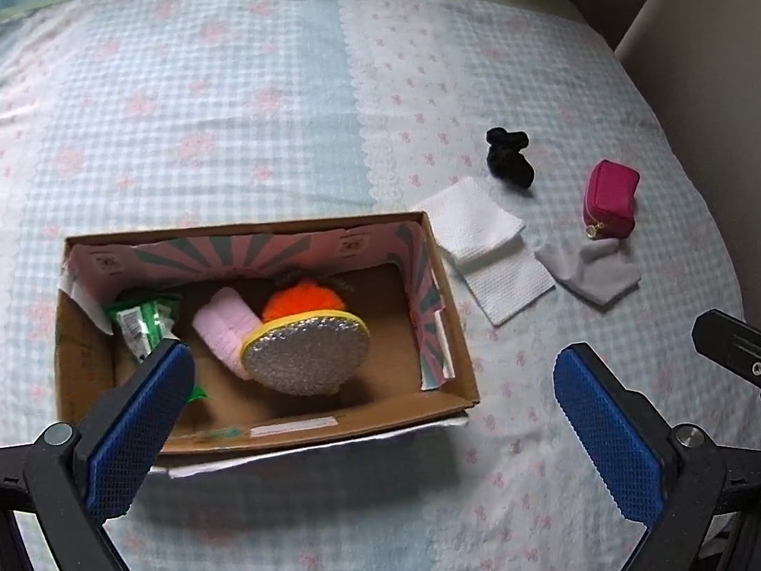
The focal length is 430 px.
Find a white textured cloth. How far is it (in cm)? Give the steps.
Pixel: (478, 234)
Edge pixels: (450, 186), (527, 304)
Size in pixels = sqrt((527 - 450)^2 + (304 - 186)^2) = 141 px
Real size: about 16.1 cm
Depth = focal length * real size / size in pixels = 430 * 16.1 / 141 = 49.1 cm
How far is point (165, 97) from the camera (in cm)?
49.2
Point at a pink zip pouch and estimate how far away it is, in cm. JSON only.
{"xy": [609, 194], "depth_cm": 48.4}
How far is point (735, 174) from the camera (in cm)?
61.3
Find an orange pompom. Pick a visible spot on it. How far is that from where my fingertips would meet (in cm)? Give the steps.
Where the fingertips would meet: pixel (376, 334), depth: about 13.1 cm
Orange pompom: pixel (304, 297), depth: about 35.0 cm
Ahead = object depth - fingertip depth = 35.0 - 13.1 = 21.9 cm
Right of the fingertips: about -6.0 cm
Down from the fingertips: about 2.8 cm
Distance = sqrt(ahead^2 + right^2 + down^2) = sqrt(21.9^2 + (-6.0)^2 + 2.8^2) = 22.9 cm
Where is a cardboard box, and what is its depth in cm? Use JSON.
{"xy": [416, 373], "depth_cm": 38.6}
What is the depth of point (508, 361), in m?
0.409
